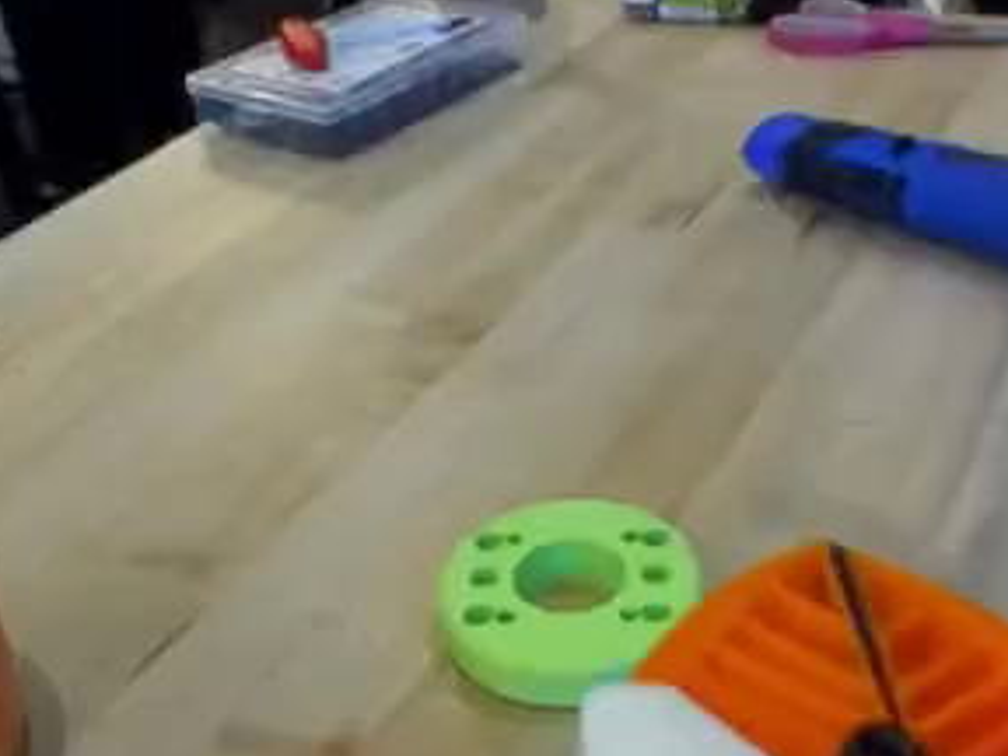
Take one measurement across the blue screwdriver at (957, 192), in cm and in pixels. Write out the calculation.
Real span ≈ 4.5 cm
Edges: (946, 245), (967, 149)
Span in the image = √((967 − 946)² + (245 − 149)²) = 98 px
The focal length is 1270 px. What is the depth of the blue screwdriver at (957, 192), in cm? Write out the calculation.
Depth = focal length × real span ÷ span in the image = 1270 × 4.5 ÷ 98 = 58.3 cm
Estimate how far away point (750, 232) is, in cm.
65.4
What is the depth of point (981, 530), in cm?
45.6
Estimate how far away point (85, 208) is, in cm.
75.0
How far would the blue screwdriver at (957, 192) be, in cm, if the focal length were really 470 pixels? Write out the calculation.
Depth = focal length × real span ÷ span in the image = 470 × 4.5 ÷ 98 = 21.6 cm
